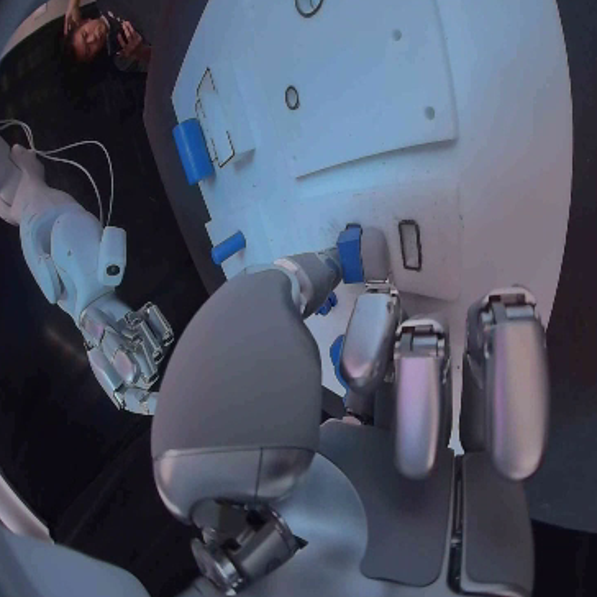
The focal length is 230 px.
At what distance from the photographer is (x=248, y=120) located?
146mm

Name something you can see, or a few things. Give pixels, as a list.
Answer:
- small blue peg (350,250)

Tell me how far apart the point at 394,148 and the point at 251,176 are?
0.122m

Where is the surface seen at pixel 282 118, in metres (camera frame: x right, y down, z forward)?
(-0.013, -0.090, 0.124)

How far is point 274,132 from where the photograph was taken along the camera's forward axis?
134 millimetres

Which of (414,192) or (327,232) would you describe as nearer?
(414,192)

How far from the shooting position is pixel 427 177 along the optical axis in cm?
8.5

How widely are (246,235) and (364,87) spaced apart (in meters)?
0.160

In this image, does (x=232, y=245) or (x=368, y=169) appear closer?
(x=368, y=169)

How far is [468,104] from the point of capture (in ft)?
0.178

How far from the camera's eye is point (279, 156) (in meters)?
0.142

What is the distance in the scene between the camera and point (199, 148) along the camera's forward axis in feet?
0.681

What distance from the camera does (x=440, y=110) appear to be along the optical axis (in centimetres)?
6.3

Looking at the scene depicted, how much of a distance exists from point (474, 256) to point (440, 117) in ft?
0.183

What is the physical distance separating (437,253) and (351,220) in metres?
0.053

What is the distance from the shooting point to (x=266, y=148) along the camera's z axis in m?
0.147

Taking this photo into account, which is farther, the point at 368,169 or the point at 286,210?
the point at 286,210

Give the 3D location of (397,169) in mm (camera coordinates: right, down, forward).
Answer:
(47, -51, 94)
